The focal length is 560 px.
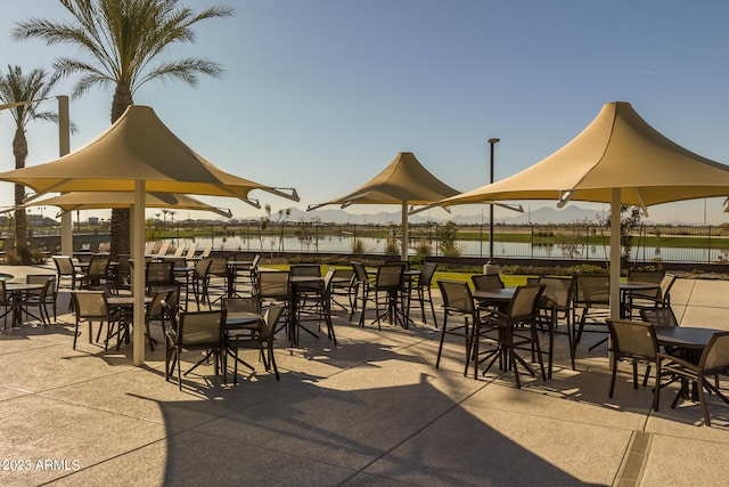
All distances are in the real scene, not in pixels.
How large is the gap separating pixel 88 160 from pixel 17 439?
3.33 meters

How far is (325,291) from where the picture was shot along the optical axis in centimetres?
927

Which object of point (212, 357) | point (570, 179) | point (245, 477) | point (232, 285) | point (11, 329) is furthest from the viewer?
point (232, 285)

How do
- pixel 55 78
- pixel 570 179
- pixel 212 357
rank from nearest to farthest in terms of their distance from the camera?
pixel 570 179 < pixel 212 357 < pixel 55 78

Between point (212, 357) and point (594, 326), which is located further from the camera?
point (594, 326)

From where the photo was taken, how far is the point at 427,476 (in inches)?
159

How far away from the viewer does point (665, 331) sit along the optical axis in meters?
6.23

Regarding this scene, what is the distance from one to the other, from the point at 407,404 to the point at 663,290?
20.1 ft

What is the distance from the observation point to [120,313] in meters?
8.24

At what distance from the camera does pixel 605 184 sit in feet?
19.4

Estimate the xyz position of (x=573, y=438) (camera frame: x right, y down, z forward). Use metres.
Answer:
(1.78, 1.66, 4.80)

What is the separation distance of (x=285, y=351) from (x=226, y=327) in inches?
77.4

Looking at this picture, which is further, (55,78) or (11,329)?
(55,78)

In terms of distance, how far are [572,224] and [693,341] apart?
31.0 meters

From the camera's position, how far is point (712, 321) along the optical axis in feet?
35.7

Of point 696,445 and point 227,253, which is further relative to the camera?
point 227,253

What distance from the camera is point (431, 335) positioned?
31.3ft

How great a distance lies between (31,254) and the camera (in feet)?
81.5

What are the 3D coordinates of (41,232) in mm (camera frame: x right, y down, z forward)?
(-26282, -927, 45875)

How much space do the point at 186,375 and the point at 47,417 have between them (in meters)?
1.77

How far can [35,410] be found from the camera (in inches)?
215

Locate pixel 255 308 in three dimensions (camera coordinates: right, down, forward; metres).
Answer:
(-1.44, 0.86, 7.47)

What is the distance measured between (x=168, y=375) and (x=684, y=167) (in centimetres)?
632
